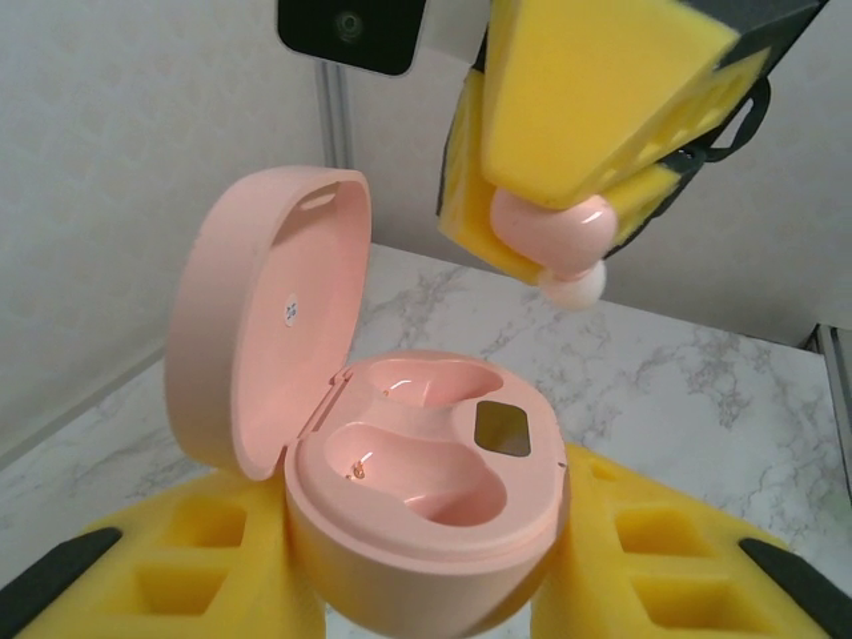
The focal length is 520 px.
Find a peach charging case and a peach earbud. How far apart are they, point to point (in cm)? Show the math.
Peach charging case: at (421, 462), depth ≈ 7.5 cm
Peach earbud: at (569, 240), depth ≈ 8.2 cm
Offset across the image ≈ 4.0 cm
Depth offset = 8.2 - 7.5 = 0.7 cm
Distance = √(offset across the image² + depth offset²) = √(4.0² + 0.7²) = 4.1 cm
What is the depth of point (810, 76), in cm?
54.1
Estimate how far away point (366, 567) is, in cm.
5.7
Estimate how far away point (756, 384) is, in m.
0.575
